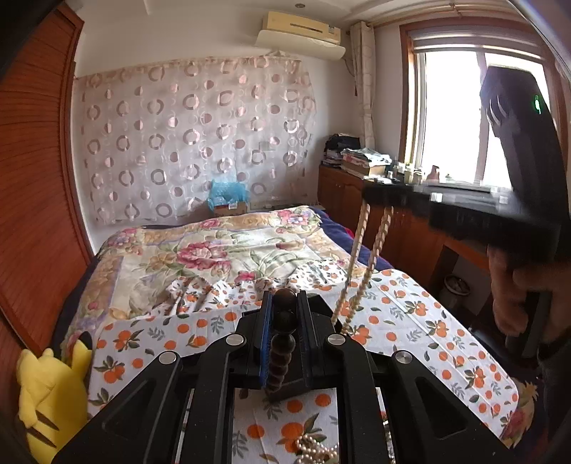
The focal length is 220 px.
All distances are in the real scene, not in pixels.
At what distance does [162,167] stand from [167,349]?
5.962 feet

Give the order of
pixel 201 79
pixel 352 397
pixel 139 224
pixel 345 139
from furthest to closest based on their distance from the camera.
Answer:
pixel 345 139
pixel 139 224
pixel 201 79
pixel 352 397

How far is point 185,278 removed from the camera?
851mm

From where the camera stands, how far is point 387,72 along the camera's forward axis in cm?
147.4

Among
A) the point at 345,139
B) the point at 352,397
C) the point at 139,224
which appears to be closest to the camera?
the point at 352,397

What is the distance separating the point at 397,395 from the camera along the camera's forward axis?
0.052 meters

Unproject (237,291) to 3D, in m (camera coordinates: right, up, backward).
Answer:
(-0.183, -0.187, -0.816)

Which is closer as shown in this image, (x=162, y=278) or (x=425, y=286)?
(x=162, y=278)

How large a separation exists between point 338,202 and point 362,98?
111.0 cm

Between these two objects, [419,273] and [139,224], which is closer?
[419,273]

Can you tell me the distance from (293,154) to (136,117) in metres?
1.536

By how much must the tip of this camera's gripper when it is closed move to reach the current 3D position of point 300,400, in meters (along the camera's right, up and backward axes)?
(0.020, -0.173, -0.105)

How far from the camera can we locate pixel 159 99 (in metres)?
1.338

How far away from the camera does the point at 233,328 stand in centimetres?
34.0

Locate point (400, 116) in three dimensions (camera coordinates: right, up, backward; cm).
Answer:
(105.2, 114.9, -156.2)

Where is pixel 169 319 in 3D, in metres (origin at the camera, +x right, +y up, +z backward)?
(-0.207, -0.137, -0.337)

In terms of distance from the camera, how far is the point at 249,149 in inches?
74.56

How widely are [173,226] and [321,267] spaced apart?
0.974 meters

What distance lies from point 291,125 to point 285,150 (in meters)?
0.262

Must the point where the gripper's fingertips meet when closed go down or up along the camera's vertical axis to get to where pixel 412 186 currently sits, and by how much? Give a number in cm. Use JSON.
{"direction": "up", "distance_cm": 7.3}

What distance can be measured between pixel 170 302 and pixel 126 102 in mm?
1765

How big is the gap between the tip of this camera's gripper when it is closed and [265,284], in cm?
70.5

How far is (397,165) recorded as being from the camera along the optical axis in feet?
5.494

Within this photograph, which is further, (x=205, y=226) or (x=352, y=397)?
(x=205, y=226)

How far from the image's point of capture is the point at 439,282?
51.93 inches

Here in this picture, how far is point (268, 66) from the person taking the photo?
5.073 feet

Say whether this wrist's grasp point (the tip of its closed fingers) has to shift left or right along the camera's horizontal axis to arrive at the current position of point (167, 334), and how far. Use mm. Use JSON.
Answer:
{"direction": "left", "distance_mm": 199}
